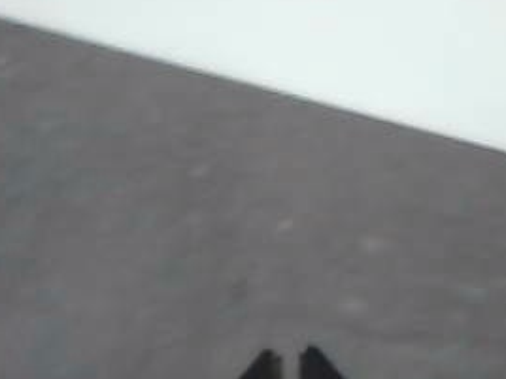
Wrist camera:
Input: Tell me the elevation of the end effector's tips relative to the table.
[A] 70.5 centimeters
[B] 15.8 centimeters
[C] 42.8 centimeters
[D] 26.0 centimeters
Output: [D]
